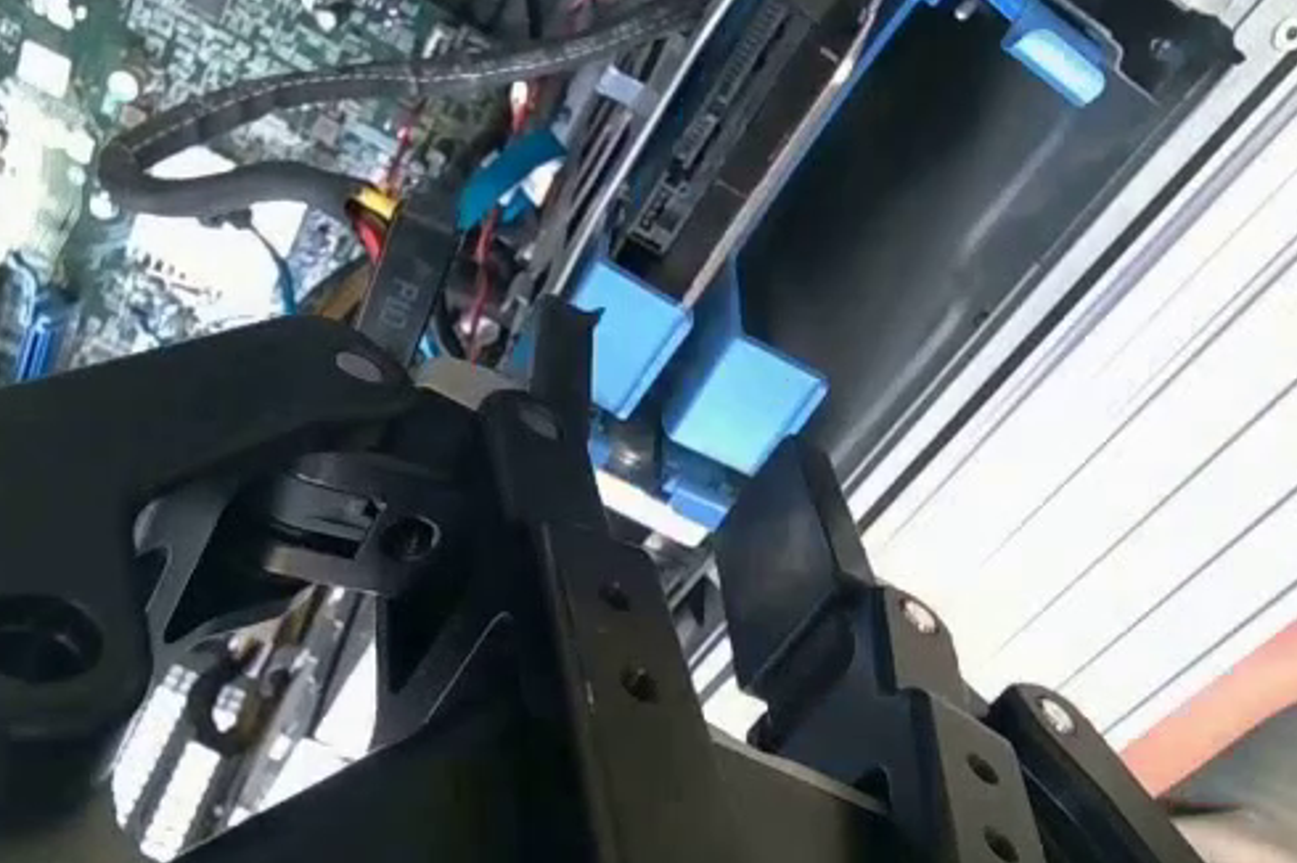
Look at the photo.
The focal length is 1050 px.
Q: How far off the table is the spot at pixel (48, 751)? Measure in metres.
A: 0.274 m
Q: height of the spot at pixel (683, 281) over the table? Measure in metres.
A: 0.137 m
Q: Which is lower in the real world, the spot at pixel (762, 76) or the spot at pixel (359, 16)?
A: the spot at pixel (359, 16)
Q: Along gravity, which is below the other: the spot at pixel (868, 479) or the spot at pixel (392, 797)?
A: the spot at pixel (868, 479)
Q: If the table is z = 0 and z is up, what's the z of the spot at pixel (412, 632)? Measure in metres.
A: 0.234 m
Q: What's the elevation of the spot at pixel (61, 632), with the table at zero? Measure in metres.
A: 0.266 m
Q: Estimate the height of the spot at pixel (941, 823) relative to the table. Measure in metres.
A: 0.262 m
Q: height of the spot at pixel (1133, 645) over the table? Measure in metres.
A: 0.000 m
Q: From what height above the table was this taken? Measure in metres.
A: 0.314 m
